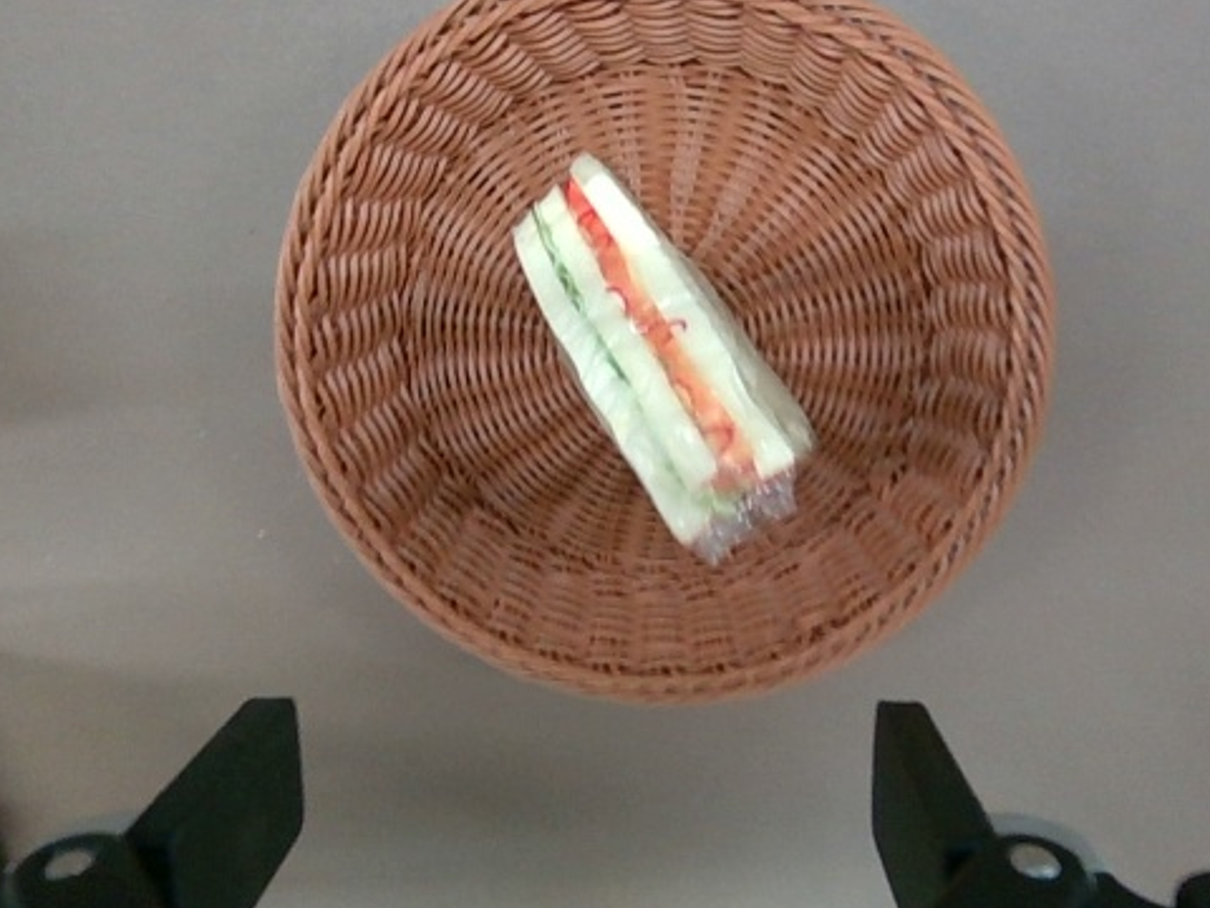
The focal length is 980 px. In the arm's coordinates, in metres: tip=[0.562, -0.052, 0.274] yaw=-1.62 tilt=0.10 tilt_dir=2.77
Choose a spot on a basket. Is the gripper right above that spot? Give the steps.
Basket: pixel (815, 155)
Going straight down, the gripper lands at: (641, 439)
Error right in the image ~ 0.065 m
Error up in the image ~ 0.086 m
Image right, in the arm's axes = (cos(yaw), sin(yaw)) = (cos(-1.62), sin(-1.62)) = (-0.049, -0.999)
Image up, in the arm's axes = (-sin(yaw), cos(yaw)) = (0.999, -0.049)
Move = error right * image right + error up * image up = 0.065 * (-0.049, -0.999) + 0.086 * (0.999, -0.049) = (0.083, -0.069) m
New position = tip + move = (0.562, -0.052) + (0.083, -0.069) = (0.645, -0.121) m
Length of the move = sqrt(0.083**2 + (-0.069)**2) = 0.108 m
Lined up (within 0.02 m)? 0.108 >= 0.02, so no
